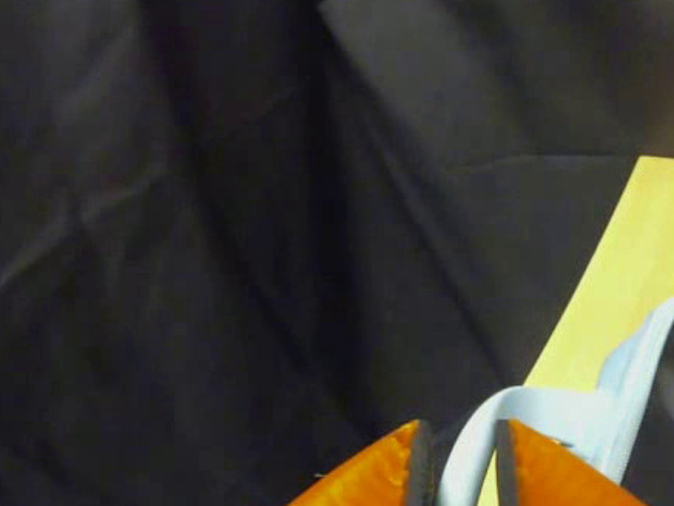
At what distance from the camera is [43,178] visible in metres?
0.390

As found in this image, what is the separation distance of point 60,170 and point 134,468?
0.345 meters

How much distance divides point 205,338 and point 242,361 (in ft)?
0.215

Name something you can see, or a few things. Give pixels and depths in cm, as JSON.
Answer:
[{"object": "black cloth wall", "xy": [102, 167], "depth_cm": 42.8}]

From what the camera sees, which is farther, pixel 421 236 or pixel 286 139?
pixel 421 236

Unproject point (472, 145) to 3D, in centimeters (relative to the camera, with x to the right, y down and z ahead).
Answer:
(19.6, -18.0, 68.8)

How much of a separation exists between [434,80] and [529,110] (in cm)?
14.3

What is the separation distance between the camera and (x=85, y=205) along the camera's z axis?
421mm

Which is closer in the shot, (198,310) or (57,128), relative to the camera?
(57,128)

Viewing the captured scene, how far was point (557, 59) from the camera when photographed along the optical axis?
1.726 ft

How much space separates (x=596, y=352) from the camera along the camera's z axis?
36.2cm

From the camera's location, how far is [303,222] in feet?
2.092

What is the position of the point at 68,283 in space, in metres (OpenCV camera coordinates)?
(-0.255, 0.035, 0.414)

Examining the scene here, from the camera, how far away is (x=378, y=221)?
751 millimetres

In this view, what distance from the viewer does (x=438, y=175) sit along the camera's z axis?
2.438 feet

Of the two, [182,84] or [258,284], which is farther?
[258,284]

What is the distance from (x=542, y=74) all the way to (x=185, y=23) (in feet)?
1.452

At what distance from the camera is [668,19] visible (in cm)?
39.4
